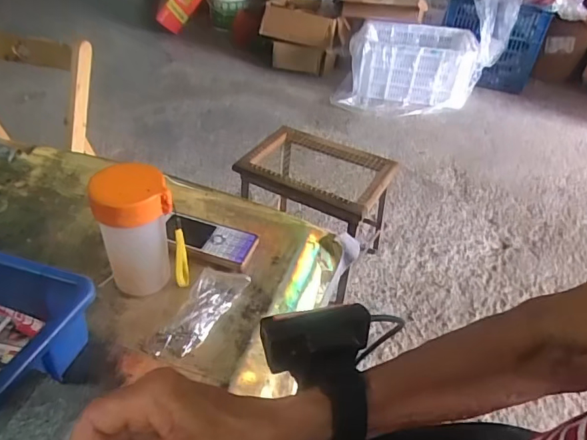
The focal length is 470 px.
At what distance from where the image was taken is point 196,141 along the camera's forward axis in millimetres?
1842

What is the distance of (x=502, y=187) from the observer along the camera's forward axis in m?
1.673

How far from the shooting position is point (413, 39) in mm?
2286

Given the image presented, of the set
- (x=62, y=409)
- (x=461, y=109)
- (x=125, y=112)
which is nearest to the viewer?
(x=62, y=409)

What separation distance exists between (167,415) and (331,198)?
2.735 ft

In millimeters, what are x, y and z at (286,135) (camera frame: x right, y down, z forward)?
(-19, -224, 1244)

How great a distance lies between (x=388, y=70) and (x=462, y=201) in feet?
2.539

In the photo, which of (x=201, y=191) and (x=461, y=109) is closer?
(x=201, y=191)

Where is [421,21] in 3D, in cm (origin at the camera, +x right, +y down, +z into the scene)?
(60.3, -93.9, 223.8)

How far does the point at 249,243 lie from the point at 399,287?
814 millimetres

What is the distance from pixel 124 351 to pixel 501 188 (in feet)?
5.028

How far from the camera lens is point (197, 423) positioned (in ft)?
0.767

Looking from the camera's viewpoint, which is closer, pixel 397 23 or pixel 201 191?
pixel 201 191

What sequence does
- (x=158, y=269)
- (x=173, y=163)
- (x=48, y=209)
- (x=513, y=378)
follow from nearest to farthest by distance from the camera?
(x=513, y=378) → (x=158, y=269) → (x=48, y=209) → (x=173, y=163)

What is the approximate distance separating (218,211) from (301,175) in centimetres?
109.3

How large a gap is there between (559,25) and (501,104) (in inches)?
16.29

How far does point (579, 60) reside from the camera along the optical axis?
2.314 m

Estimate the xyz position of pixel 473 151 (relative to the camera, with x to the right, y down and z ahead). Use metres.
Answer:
(0.695, -0.264, 1.831)

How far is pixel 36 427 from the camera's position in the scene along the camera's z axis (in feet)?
1.074

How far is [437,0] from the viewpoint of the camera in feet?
7.694

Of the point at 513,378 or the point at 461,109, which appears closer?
the point at 513,378

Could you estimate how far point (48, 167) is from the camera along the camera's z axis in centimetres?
65.9

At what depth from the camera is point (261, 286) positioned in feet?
1.723
